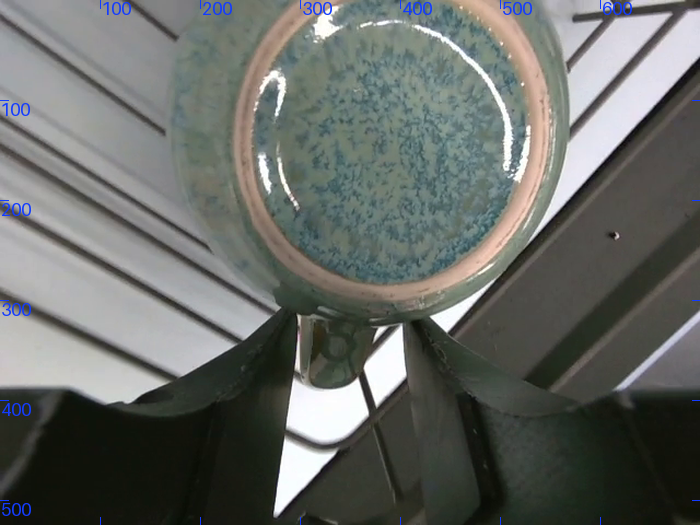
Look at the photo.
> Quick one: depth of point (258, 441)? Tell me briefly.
Roughly 3.7 inches.
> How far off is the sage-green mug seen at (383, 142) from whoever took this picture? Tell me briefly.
3.6 inches, roughly.
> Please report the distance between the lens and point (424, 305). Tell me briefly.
Maybe 4.1 inches.
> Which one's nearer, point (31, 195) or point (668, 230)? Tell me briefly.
It looks like point (31, 195) is nearer.
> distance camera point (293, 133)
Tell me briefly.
Approximately 3.5 inches.
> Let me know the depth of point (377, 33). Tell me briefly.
That's 3.4 inches.
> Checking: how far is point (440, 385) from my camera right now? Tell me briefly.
Around 3.4 inches.
